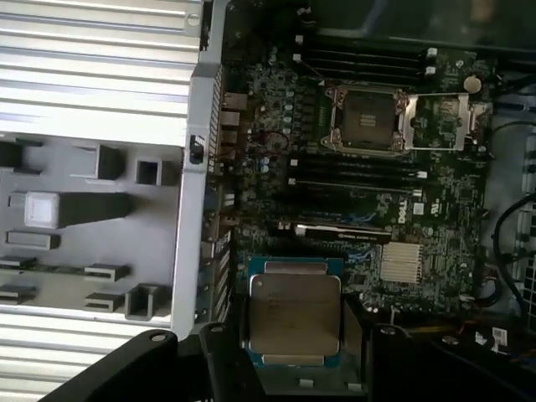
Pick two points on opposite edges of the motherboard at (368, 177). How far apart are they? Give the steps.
Actual size ≈ 29.7 cm
Endpoints: (226, 166), (484, 187)
Apparent size = √((484 − 226)² + (187 − 166)²) = 259 px
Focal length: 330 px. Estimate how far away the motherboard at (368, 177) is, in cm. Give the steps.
Distance = focal length × actual size ÷ apparent size = 330 × 29.7 ÷ 259 = 37.8 cm
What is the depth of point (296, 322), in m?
0.156
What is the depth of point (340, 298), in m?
0.159
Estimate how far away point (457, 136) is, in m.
0.347
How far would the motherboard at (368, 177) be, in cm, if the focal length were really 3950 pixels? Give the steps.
Distance = focal length × actual size ÷ apparent size = 3950 × 29.7 ÷ 259 = 453.0 cm
